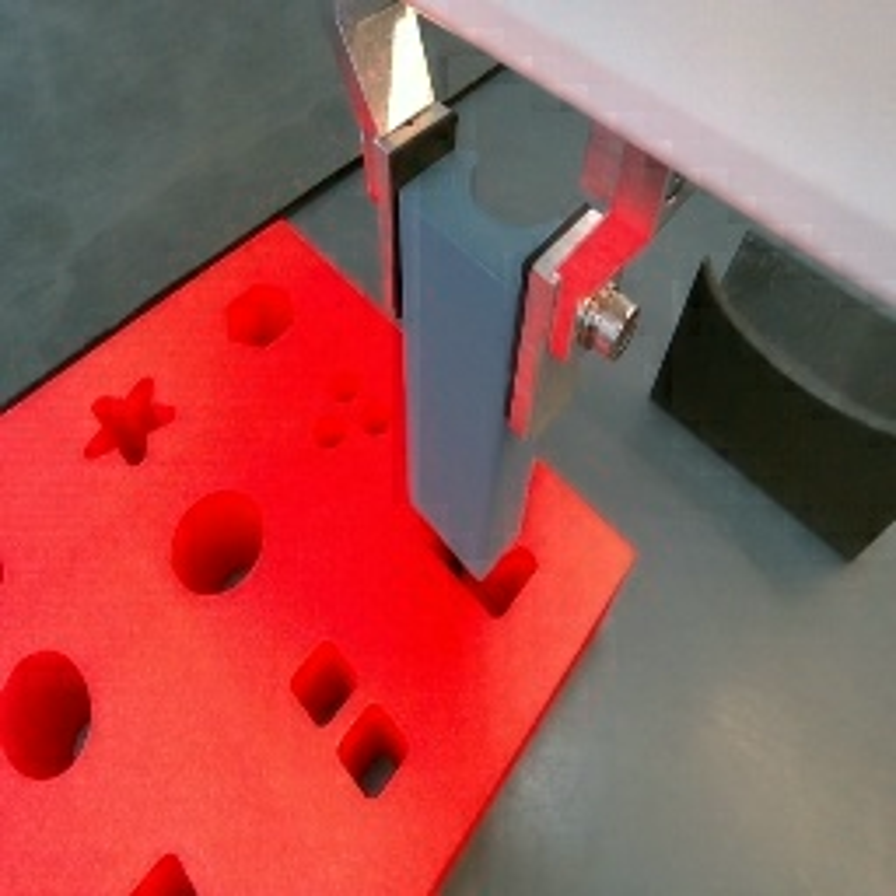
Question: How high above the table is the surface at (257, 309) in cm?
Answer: 3.7

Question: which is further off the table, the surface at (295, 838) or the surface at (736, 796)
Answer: surface at (295, 838)

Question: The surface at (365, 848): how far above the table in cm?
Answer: 4.8

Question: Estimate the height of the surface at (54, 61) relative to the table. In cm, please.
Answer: 8.3

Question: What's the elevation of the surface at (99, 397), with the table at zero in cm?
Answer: 4.7

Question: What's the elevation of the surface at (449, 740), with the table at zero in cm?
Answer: 4.8

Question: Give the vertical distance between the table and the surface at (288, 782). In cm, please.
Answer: 4.8

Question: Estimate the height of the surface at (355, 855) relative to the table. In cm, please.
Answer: 4.8

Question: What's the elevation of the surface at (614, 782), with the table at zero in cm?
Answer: 0.0

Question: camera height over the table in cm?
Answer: 23.7

